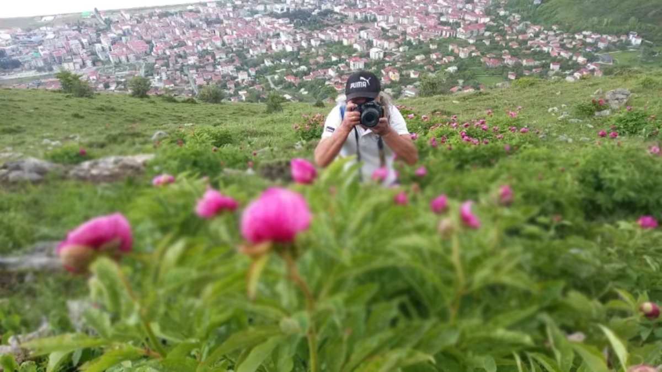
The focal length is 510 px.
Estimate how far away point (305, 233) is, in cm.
153.7
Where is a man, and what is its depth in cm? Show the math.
Position in the image: (364, 137)
Endpoints: (345, 85), (394, 181)
Size in pixels = √((394 − 345)² + (181 − 85)²) = 108 px
Actual size ≈ 56.7 cm
Distance from the camera = focal length × actual size / size in pixels = 510 × 56.7 / 108 = 267.8 cm
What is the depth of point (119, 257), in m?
1.659
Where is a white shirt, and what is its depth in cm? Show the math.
Position in the image: (367, 142)
Endpoints: (325, 121), (394, 157)
Size in pixels = √((394 − 325)² + (157 − 121)²) = 78 px
Actual size ≈ 39.5 cm
Distance from the camera = focal length × actual size / size in pixels = 510 × 39.5 / 78 = 258.3 cm
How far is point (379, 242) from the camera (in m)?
1.681
